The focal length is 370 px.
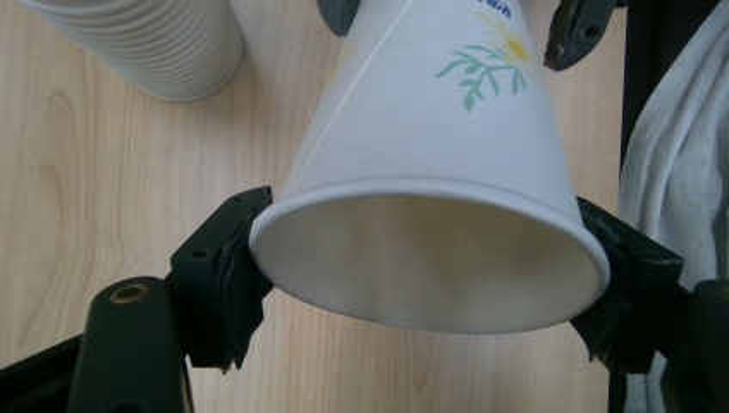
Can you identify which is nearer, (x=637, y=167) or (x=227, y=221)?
(x=227, y=221)

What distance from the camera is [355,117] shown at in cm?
6.1

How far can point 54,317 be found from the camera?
0.205 metres

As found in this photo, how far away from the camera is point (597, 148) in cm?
24.3

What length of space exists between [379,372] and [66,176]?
212 millimetres

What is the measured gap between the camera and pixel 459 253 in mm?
101

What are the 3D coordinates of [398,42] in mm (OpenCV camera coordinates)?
(7, -30, 69)

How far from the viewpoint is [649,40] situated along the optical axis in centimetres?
27.0

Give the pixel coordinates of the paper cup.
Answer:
(430, 215)

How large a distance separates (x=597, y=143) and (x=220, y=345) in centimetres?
25.9

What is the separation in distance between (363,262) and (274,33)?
0.585 ft

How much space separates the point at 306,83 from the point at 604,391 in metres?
0.271

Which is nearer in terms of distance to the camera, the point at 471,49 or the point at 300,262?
the point at 471,49

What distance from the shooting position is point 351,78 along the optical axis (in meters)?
0.069

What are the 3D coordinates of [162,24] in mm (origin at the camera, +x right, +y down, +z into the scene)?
(-78, -70, 144)

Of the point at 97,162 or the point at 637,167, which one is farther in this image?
the point at 637,167

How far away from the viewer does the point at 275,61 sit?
0.730 feet

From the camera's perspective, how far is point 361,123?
0.196 feet
